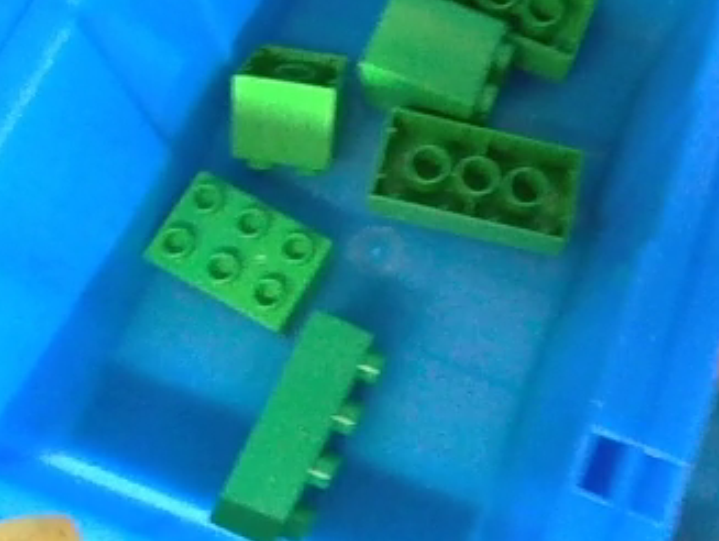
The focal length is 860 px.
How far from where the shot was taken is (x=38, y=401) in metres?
0.250

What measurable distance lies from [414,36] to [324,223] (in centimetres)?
6.8

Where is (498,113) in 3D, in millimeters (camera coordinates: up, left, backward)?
(55, -48, -294)

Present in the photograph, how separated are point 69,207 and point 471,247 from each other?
12.5cm

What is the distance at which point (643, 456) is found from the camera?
164 millimetres

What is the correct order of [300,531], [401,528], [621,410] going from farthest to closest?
[401,528] > [300,531] > [621,410]

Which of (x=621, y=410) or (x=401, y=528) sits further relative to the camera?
(x=401, y=528)

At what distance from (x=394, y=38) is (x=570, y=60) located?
59mm

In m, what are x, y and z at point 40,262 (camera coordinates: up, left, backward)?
(0.002, 0.076, -0.220)

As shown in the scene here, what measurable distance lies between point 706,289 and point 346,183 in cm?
14.8

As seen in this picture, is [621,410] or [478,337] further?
[478,337]

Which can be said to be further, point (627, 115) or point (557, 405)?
point (627, 115)

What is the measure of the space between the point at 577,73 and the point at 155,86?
144 mm

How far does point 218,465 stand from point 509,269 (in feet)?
0.361

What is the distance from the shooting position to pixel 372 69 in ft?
0.885

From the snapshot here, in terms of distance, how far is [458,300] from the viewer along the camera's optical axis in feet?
0.928

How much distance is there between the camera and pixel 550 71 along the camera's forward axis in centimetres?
28.4

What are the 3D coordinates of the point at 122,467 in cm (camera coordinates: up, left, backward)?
(-5.9, 7.1, -27.8)

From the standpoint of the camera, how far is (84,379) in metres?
0.274

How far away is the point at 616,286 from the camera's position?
0.628ft

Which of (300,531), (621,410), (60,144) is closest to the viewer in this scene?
(621,410)

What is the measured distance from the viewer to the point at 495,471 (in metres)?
0.269

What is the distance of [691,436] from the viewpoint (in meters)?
0.165
